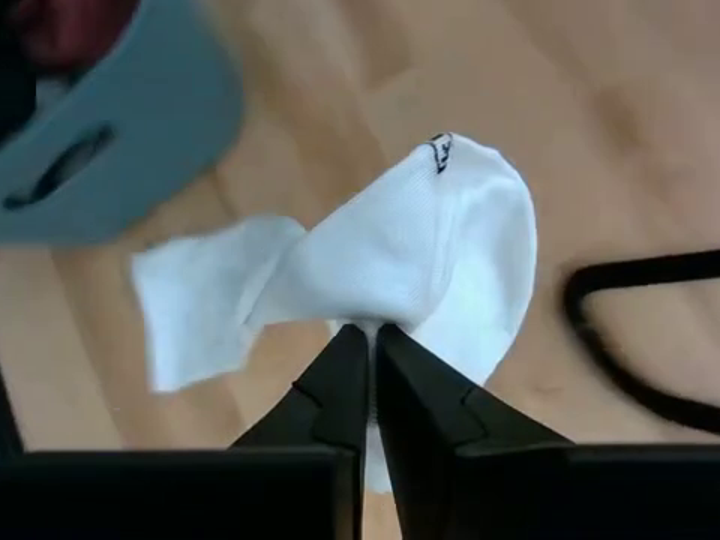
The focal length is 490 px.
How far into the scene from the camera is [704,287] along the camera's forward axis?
0.228 meters

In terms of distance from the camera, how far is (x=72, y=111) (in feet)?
0.565

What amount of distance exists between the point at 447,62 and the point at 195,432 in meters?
0.245

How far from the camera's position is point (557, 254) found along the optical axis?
24.3cm

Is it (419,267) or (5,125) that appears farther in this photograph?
(5,125)

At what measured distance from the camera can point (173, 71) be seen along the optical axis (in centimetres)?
19.7

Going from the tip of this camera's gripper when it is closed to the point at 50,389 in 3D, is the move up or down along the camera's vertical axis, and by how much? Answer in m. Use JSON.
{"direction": "down", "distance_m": 0.055}

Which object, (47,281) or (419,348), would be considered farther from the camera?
(47,281)

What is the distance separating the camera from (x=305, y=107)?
276 millimetres

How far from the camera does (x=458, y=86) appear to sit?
0.262 meters

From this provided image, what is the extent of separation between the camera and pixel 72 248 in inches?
11.72

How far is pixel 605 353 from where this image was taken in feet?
0.766

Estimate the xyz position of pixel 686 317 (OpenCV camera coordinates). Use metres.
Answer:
(0.148, 0.021, 0.228)

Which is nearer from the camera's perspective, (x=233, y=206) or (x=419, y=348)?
(x=419, y=348)

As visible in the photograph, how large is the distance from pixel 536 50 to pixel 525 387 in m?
0.172

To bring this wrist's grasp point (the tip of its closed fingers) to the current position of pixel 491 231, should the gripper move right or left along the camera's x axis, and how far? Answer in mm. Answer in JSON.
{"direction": "right", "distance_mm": 29}

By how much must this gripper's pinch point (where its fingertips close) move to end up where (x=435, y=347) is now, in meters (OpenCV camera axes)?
(0.013, 0.000, 0.010)

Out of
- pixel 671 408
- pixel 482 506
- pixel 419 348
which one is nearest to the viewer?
pixel 482 506

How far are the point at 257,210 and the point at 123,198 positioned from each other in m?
0.071

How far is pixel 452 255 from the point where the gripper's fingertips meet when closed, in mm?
30

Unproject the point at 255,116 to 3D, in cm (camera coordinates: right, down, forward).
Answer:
(-6.1, -9.0, 28.1)

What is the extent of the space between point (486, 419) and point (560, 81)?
23.7cm

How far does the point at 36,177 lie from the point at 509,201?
0.602ft

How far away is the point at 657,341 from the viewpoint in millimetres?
229

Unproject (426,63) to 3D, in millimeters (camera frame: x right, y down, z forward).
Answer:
(36, -112, 267)

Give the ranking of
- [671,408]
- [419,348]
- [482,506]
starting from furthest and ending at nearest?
[671,408] → [419,348] → [482,506]

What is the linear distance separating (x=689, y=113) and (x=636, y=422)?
0.488 ft
